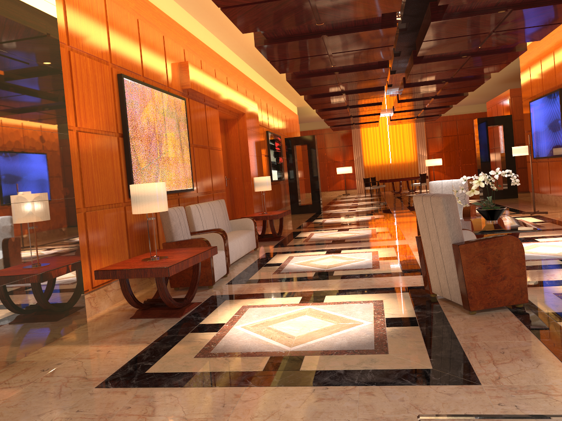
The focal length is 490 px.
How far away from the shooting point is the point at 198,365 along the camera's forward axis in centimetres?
326

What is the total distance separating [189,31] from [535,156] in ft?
29.3

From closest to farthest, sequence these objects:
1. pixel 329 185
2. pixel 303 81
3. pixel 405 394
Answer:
pixel 405 394
pixel 303 81
pixel 329 185

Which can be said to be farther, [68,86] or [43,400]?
[68,86]

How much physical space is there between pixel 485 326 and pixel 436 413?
139 centimetres

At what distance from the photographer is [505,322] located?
360 centimetres

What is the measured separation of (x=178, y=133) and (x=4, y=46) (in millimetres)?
3469

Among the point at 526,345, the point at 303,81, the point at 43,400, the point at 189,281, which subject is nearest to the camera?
the point at 43,400

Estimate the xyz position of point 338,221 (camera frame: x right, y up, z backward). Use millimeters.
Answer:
(1451, -763, -12305)

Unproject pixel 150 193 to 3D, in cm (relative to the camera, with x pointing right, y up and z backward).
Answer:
(-121, -3, -450)

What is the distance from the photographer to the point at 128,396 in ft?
9.44

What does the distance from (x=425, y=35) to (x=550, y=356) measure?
6079mm

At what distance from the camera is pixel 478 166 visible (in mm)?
14964

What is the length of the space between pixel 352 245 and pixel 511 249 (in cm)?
422

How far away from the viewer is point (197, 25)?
8.80 meters

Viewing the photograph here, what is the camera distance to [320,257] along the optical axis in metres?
7.09

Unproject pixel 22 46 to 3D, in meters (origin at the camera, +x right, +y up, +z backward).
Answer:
(-2.14, 1.20, -4.03)

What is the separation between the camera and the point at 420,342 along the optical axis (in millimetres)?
3329

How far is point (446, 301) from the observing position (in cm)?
427

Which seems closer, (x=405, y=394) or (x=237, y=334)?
(x=405, y=394)

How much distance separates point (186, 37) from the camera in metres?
8.12

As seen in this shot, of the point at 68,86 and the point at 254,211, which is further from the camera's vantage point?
the point at 254,211

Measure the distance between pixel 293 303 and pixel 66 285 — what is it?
6.80ft
